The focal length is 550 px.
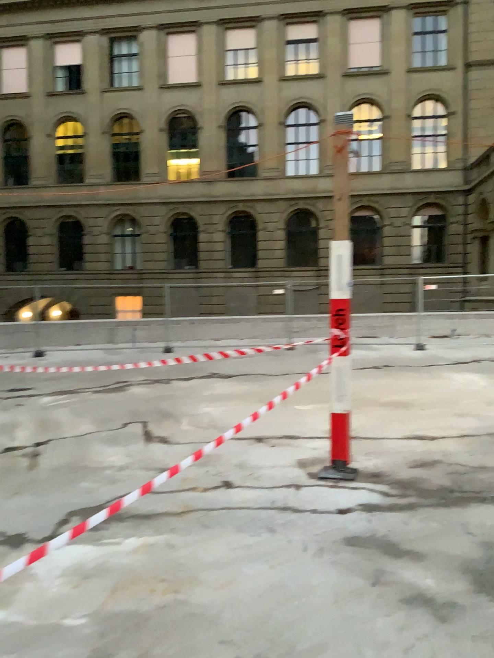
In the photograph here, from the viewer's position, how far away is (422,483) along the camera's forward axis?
438cm

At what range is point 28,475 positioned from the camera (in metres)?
4.72

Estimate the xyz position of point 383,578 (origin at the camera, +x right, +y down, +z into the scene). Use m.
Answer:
(0.73, 1.37, 2.92)

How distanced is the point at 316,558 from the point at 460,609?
0.83 meters

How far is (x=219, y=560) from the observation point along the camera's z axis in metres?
3.21

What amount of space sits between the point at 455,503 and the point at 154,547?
7.04ft

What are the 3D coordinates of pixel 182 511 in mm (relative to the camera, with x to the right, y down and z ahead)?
(-460, 1380, 3975)

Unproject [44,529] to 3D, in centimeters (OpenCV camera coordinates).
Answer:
(-138, 142, 374)

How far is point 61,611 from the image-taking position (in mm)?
2750

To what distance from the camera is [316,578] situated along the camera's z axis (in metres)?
2.95

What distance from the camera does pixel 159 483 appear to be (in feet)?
15.0

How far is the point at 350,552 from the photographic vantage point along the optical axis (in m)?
3.23

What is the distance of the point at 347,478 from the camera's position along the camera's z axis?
4516 mm

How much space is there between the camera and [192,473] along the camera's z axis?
4.77 metres
